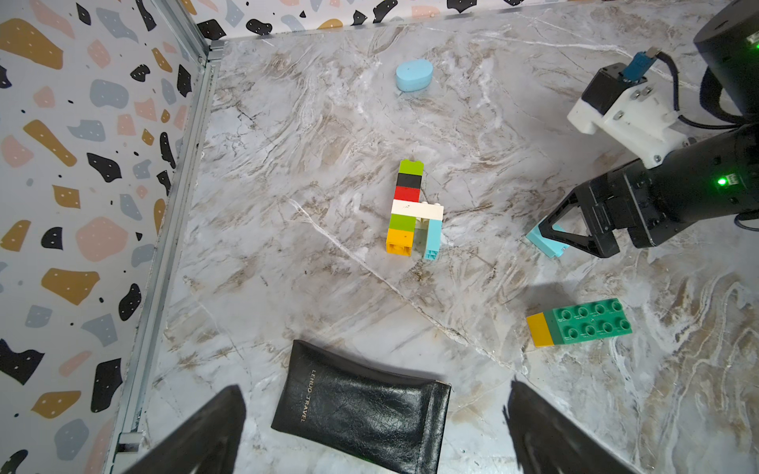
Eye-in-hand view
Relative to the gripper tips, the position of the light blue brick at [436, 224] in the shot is higher.
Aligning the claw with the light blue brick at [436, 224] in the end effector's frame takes 7.5 cm to the right and 3.7 cm down.
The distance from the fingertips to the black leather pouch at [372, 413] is 21.2 cm.
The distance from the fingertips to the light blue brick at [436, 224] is 25.5 cm.
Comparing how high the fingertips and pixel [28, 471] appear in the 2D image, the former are higher.
